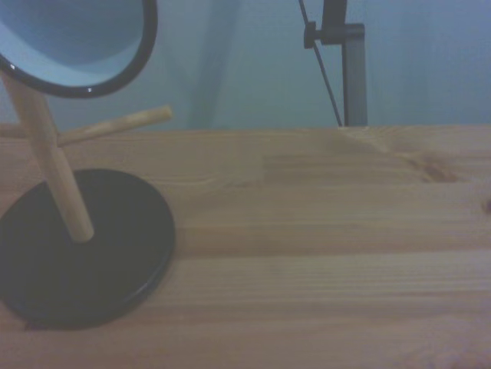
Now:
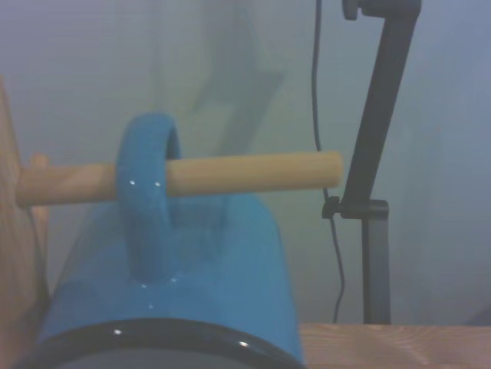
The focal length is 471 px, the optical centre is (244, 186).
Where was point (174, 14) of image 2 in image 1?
out of view
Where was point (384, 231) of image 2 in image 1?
[361, 53]
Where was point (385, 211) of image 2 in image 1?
[361, 33]
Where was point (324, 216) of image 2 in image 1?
[306, 45]
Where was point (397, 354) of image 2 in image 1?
[360, 146]
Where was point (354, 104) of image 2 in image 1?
out of view
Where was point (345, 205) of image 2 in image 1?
[323, 31]
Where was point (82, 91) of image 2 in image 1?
out of view
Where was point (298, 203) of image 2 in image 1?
[296, 54]
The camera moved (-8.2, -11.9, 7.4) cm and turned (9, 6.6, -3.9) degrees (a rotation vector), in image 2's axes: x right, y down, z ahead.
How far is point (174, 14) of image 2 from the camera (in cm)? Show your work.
In image 1: out of view, so can't triangulate
Depth ~ 56.9 cm
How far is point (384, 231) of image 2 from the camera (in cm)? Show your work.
In image 1: (361, 53)
Lens distortion: small
With the camera's turn undone = (361, 53) rotated by (-9, -6.6, 3.9) degrees = (308, 138)
Shift in y = 138 - 231 = -93 px
Pixels from centre = 138 - 186 = -48 px
Depth = (focal length * move down - pixels from centre * move ahead) / shift = (471 * (-11.9) - (-48) * 7.4) / (-93) = (-5604.9 - (-355.2)) / (-93) = -5249.7 / (-93) = 56.4 cm
